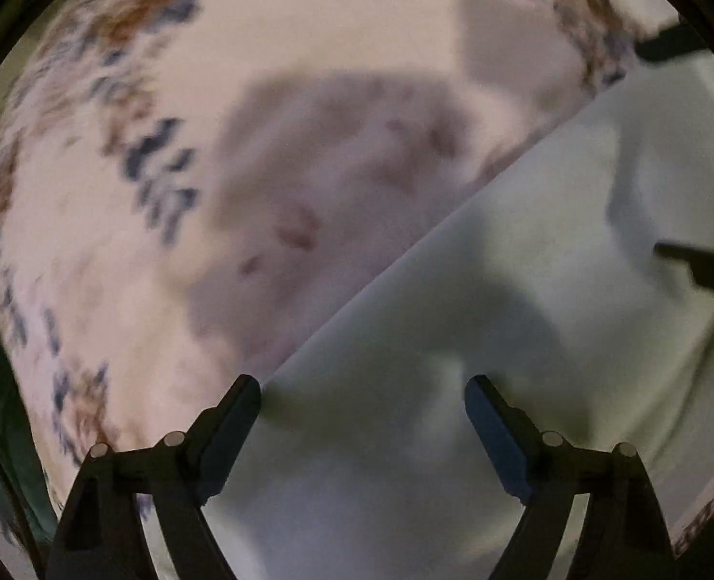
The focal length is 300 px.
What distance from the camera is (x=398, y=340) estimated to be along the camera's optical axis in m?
0.10

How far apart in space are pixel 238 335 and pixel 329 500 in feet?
0.27

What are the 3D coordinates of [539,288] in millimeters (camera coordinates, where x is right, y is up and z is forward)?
(69, 1, 96)

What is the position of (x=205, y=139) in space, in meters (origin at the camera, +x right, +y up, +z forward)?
(-0.068, 0.068, 0.107)

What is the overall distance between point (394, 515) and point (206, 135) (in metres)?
0.19

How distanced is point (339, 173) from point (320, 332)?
0.06 meters

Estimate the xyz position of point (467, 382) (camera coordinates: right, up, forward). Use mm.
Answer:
(40, -33, 99)

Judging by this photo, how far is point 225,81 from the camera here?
0.339ft

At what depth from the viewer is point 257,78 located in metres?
0.10

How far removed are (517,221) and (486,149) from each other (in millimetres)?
33

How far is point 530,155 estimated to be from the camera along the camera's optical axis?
0.10 meters

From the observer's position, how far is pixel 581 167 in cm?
9.7

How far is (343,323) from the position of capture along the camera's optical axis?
10.7 cm

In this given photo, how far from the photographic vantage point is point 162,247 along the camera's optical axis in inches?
4.47

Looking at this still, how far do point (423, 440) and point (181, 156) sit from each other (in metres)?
0.16

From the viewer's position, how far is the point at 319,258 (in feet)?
0.35

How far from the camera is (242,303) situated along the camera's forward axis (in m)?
0.11

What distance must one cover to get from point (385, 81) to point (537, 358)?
0.13m
